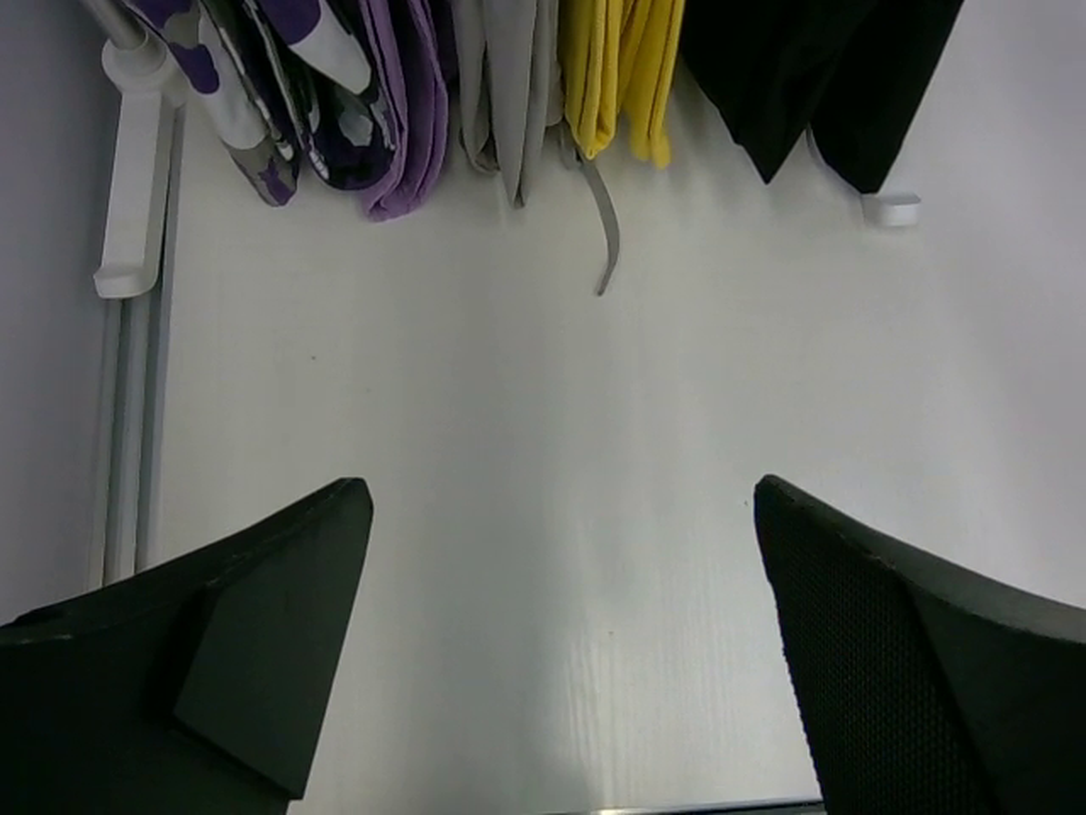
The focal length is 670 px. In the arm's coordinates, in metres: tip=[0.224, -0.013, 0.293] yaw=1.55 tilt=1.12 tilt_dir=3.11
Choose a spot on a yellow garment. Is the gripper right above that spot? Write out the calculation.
Yellow garment: pixel (608, 41)
Spot straight below the gripper: (552, 547)
Error right in the image ≈ 0.026 m
Error up in the image ≈ 0.244 m
Image right, in the arm's axes = (cos(yaw), sin(yaw)) = (cos(1.55), sin(1.55)) = (0.021, 1.000)
Image up, in the arm's axes = (-sin(yaw), cos(yaw)) = (-1.000, 0.021)
Move = error right × image right + error up × image up = 0.026 × (0.021, 1.000) + 0.244 × (-1.000, 0.021) = (-0.243, 0.031) m
Target = tip + move = (0.224, -0.013) + (-0.243, 0.031) = (-0.019, 0.018) m
Distance to move = √((-0.243)² + 0.031²) = 0.245 m
Lined up (within 0.02 m)? 0.245 ≥ 0.02, so no
